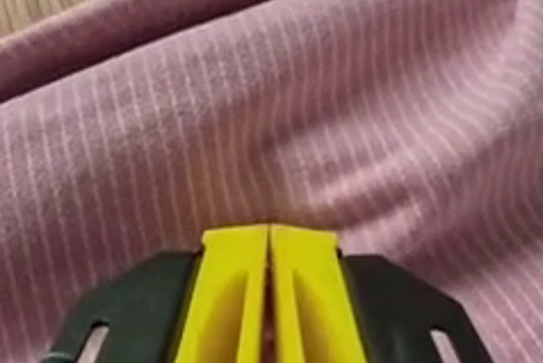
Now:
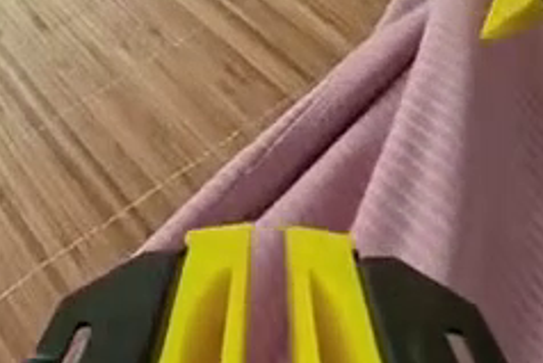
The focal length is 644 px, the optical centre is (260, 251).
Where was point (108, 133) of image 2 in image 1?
out of view
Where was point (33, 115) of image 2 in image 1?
out of view
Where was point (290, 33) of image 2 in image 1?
out of view
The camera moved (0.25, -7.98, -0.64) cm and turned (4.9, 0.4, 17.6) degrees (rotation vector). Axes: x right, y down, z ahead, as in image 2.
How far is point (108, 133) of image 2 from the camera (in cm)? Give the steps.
Match in image 1: out of view, so can't triangulate
Estimated depth ~ 28.5 cm
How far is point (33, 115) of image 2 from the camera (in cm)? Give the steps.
Match in image 1: out of view, so can't triangulate
Estimated depth ~ 29.2 cm
